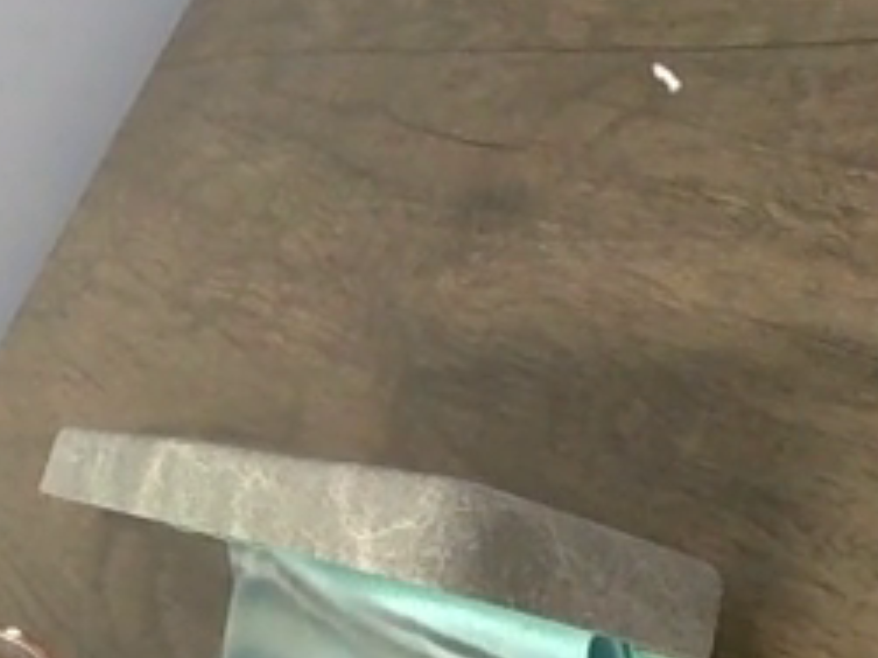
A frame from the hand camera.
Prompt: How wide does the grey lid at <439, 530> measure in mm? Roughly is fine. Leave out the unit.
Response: 16

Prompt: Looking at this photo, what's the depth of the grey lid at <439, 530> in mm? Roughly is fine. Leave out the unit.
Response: 199

